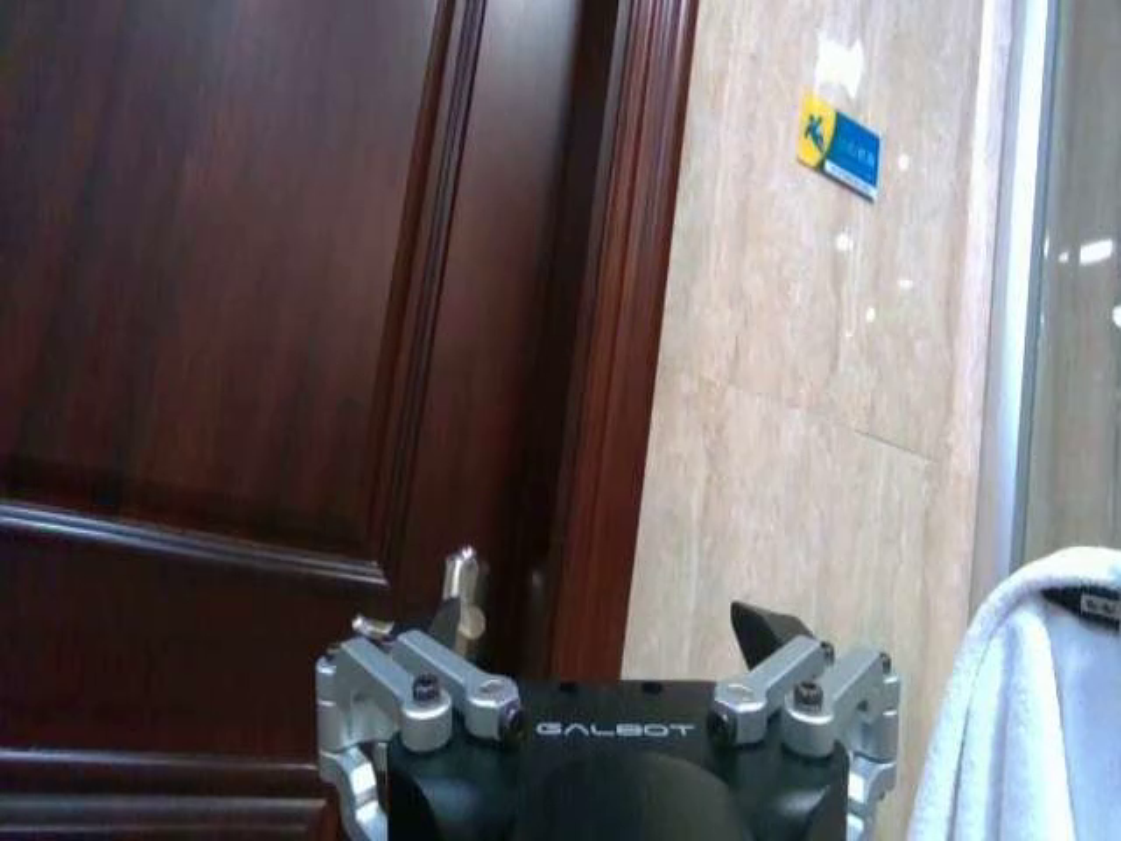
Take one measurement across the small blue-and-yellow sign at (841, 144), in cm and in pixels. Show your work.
Actual size ≈ 6.5 cm
Edge pixels: (826, 171), (854, 121)
Size in the image = √((854 − 826)² + (171 − 121)²) = 57 px
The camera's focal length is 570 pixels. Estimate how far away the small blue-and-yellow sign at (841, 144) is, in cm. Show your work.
Depth = focal length × actual size ÷ size in the image = 570 × 6.5 ÷ 57 = 65.0 cm
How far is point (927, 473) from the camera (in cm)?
68.5
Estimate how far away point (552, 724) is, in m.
0.126
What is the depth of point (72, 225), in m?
0.456
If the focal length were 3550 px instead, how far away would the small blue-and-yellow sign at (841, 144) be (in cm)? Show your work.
Depth = focal length × actual size ÷ size in the image = 3550 × 6.5 ÷ 57 = 404.8 cm
